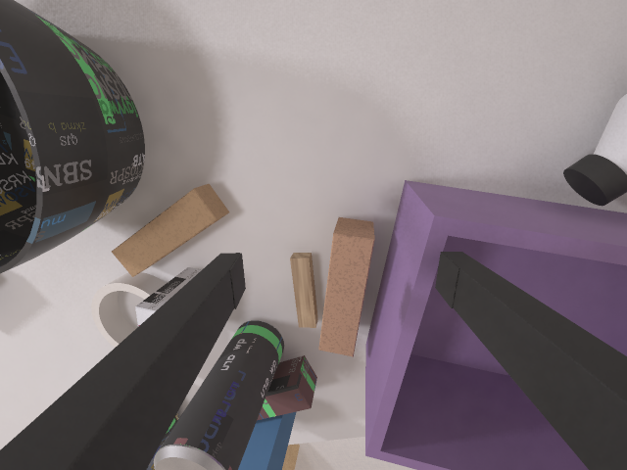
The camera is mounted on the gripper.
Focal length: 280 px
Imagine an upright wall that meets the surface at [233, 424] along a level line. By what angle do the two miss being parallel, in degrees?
0°.
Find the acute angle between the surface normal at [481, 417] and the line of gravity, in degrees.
90°.
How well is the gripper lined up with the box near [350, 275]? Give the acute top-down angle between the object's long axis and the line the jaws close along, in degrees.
84°.
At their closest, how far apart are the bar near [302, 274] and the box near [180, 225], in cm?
6.8 centimeters.
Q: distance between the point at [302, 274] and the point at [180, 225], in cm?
11.3 centimeters.
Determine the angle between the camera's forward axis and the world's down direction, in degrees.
22°.
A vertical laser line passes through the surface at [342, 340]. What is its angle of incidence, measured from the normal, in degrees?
0°.
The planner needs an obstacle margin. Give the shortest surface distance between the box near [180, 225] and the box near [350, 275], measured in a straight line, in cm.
9.9 centimeters.
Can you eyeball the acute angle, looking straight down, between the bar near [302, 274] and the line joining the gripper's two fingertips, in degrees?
86°.
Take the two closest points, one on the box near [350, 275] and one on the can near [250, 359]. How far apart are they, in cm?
5.0 centimeters.
